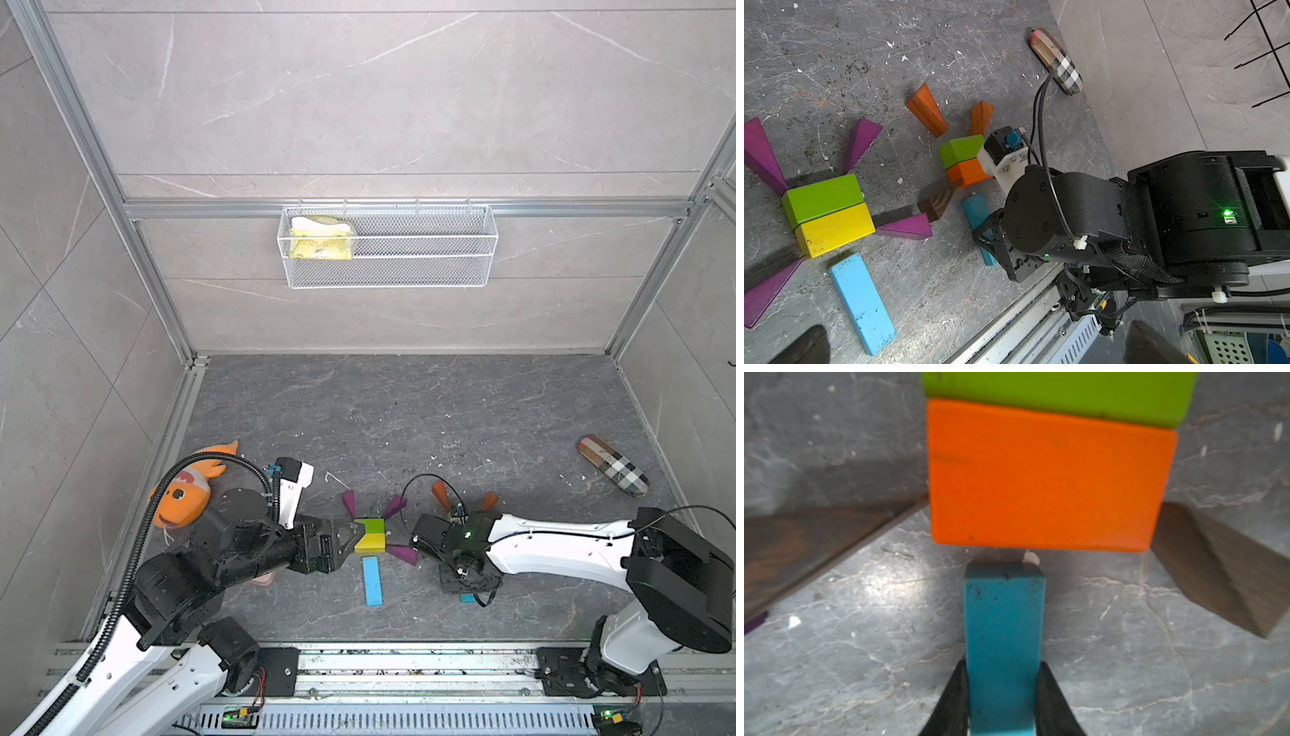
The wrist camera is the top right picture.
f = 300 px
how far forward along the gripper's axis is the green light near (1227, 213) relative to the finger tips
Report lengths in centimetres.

8.8 centimetres.

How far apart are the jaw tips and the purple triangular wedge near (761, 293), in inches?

8.3 inches.

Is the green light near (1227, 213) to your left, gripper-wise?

No.

